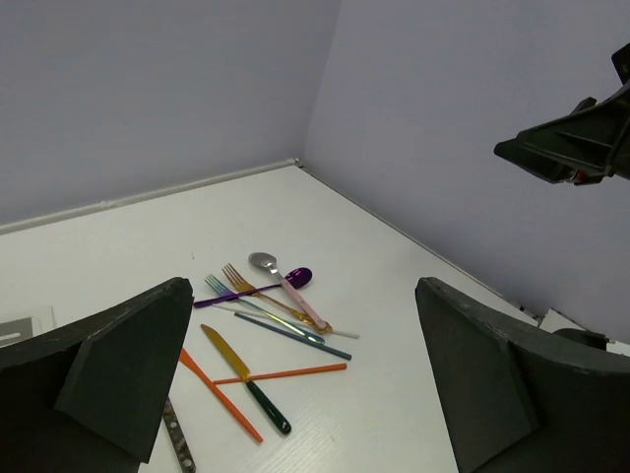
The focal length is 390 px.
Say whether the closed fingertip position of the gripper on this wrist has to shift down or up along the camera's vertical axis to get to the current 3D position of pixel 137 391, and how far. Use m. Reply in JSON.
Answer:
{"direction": "down", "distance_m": 0.025}

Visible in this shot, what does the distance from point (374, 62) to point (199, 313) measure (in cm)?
67.9

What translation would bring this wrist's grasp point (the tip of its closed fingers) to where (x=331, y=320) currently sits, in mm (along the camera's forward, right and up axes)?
(473, 27, -110)

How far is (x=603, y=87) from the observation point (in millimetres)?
631

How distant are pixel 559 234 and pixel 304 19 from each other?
0.695 metres

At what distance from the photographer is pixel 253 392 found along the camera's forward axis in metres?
0.481

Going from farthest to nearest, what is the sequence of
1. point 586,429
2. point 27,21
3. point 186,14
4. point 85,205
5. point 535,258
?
point 535,258, point 85,205, point 186,14, point 27,21, point 586,429

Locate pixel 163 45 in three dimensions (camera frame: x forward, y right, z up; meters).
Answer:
(0.651, -0.263, 0.335)

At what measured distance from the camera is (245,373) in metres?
0.501

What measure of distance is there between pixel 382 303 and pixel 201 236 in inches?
13.87

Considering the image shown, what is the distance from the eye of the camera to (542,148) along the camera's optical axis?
361mm

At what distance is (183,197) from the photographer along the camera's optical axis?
2.605ft

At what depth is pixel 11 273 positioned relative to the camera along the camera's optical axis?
53.6 centimetres

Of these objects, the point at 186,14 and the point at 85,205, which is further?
the point at 85,205

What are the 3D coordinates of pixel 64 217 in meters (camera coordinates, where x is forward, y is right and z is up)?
(0.674, -0.447, 0.044)

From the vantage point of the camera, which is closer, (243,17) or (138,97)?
(138,97)

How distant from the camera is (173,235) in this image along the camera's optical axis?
0.693 m

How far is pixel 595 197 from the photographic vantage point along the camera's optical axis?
2.264 ft

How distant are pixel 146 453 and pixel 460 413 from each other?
0.090 meters

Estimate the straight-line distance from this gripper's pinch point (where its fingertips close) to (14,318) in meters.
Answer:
0.331

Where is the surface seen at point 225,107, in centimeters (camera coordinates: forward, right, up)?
(82.4, -19.7, 28.8)

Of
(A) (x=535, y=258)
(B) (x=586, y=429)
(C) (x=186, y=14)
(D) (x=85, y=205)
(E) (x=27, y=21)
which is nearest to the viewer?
(B) (x=586, y=429)

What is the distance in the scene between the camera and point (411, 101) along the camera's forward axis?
854 mm

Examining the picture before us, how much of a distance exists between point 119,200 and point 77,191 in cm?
7.5

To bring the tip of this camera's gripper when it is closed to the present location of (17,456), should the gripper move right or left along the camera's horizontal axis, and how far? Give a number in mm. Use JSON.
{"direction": "left", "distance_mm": 47}

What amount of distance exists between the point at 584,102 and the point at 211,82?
0.630 metres

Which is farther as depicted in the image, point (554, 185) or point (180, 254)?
point (554, 185)
